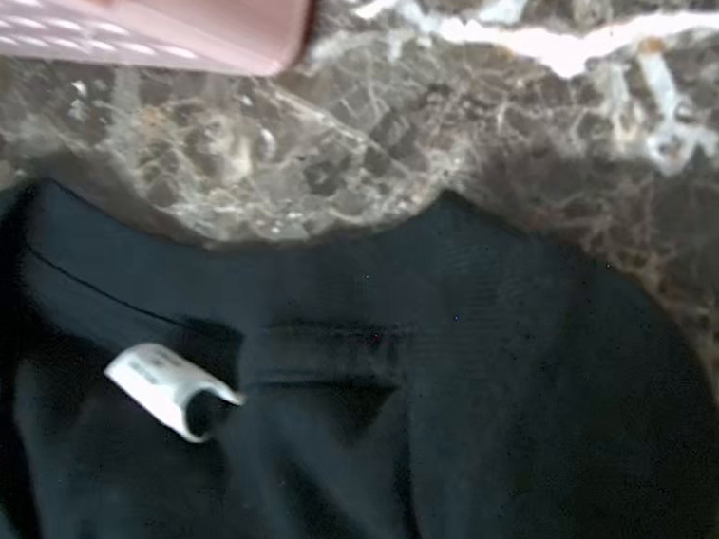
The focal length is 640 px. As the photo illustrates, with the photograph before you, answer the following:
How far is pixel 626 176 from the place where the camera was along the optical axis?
10.2cm

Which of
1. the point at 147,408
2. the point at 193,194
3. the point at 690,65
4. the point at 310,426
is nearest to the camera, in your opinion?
the point at 690,65

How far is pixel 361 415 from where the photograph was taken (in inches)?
4.55

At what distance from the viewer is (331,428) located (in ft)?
0.38

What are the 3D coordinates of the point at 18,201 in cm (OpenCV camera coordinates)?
(-7.9, -1.6, 17.3)

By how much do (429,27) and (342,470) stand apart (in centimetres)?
8.2

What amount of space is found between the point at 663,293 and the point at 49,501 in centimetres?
13.2

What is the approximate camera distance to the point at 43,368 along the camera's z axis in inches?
6.44

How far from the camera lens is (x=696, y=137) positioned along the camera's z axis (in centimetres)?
9.4

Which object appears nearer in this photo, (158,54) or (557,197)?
(557,197)

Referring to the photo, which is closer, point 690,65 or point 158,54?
point 690,65

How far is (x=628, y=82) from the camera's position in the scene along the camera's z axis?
0.10 meters

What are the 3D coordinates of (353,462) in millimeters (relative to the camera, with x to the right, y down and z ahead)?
(0, 30, 113)

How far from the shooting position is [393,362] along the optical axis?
0.11 metres

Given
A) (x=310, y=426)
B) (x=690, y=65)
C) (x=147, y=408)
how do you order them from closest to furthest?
(x=690, y=65)
(x=310, y=426)
(x=147, y=408)

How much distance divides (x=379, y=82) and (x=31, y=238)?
92mm

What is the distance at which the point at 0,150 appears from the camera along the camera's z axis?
24.1 centimetres

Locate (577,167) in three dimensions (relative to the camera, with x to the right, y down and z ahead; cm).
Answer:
(3.9, -1.7, 10.8)

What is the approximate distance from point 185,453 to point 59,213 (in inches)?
2.53

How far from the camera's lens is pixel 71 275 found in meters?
0.16

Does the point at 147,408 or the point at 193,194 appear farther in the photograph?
the point at 193,194

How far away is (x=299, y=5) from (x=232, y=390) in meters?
0.08

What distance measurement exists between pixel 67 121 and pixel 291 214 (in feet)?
0.33
